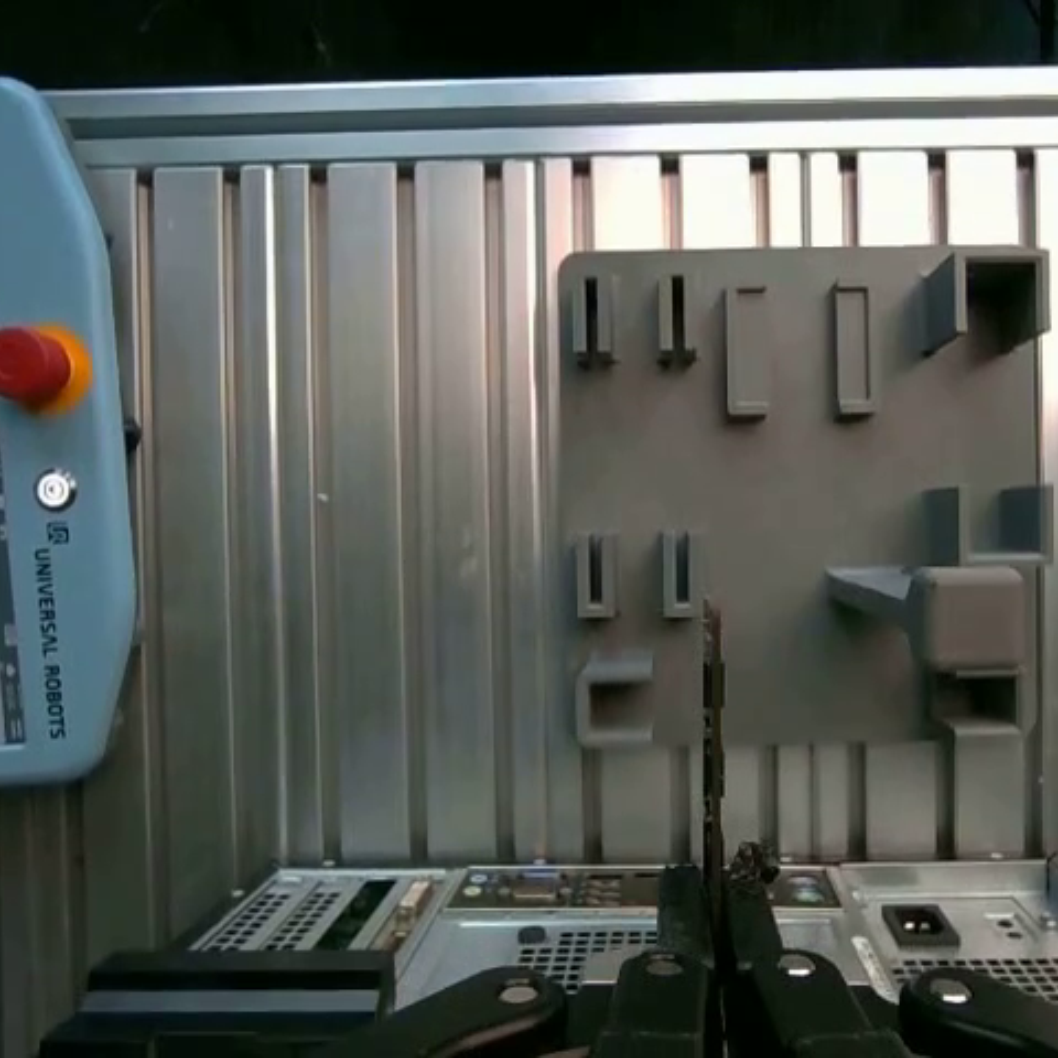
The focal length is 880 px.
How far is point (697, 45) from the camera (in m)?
1.213
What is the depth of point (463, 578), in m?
0.387
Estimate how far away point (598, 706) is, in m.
0.362
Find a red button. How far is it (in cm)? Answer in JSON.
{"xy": [23, 362], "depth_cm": 33.5}
